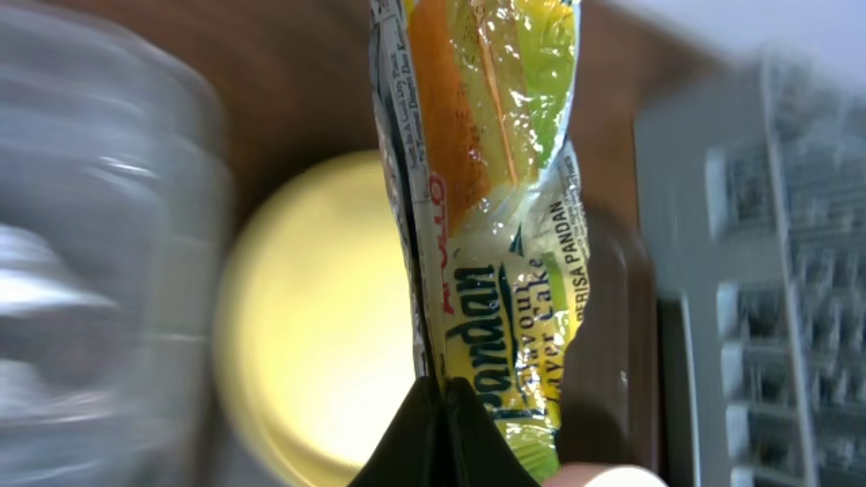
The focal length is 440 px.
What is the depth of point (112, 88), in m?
0.206
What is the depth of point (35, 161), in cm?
18.9
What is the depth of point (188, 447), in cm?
20.0
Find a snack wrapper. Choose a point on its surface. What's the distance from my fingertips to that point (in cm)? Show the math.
Where the fingertips would meet: at (431, 399), depth ~ 9.5 cm
Snack wrapper: at (474, 58), depth ~ 9.6 cm
Forward = object depth - fingertip depth = 9.6 - 9.5 = 0.1 cm
Right of the fingertips ~ 0.9 cm
Down from the fingertips ~ -7.4 cm
Total distance = sqrt(forward**2 + right**2 + down**2) = sqrt(0.1**2 + 0.9**2 + (-7.4)**2) = 7.5 cm
